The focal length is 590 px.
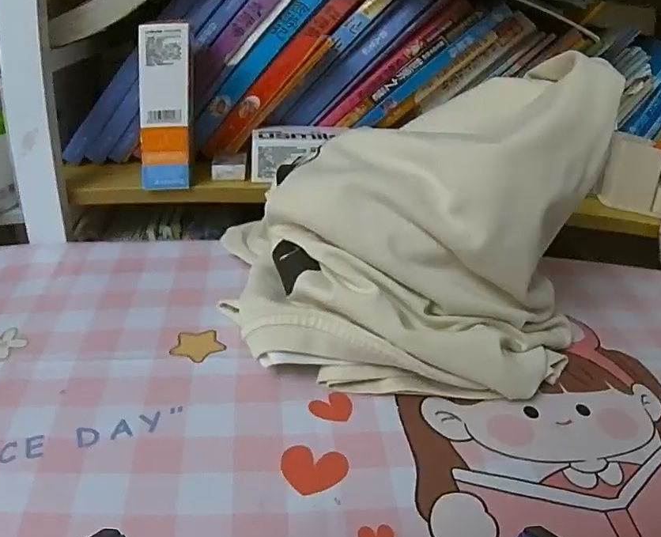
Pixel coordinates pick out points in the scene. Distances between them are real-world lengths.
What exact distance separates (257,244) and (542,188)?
0.762 ft

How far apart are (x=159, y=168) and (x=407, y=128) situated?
22.1 cm

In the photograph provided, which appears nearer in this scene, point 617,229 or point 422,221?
point 422,221

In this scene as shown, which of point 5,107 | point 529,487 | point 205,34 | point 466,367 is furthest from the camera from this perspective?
point 205,34

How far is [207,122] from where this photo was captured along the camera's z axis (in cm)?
54.0

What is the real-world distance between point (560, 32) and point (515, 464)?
435 millimetres

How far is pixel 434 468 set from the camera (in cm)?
28.0

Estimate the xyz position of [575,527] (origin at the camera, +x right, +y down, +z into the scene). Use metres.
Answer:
(0.120, 0.120, 0.248)

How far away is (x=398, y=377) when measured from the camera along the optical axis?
1.076 ft

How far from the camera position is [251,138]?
0.534 meters

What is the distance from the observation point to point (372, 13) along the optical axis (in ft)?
1.659

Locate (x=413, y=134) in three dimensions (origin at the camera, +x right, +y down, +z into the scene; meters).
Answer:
(0.048, -0.080, 0.338)

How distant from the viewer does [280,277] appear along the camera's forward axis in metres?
0.378

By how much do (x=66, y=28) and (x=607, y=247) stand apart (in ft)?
1.781

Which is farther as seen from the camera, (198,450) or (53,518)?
(198,450)

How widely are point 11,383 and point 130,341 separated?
0.269 ft

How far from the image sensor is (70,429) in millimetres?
289

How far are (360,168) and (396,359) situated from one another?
0.108 metres

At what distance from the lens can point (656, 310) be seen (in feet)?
1.478

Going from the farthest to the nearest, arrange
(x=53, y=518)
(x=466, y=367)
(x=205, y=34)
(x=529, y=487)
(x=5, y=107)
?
(x=205, y=34)
(x=5, y=107)
(x=466, y=367)
(x=529, y=487)
(x=53, y=518)

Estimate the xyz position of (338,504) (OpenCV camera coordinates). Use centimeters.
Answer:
(0.4, 10.8, 25.6)

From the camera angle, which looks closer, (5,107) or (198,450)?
(198,450)

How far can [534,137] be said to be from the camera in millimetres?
298
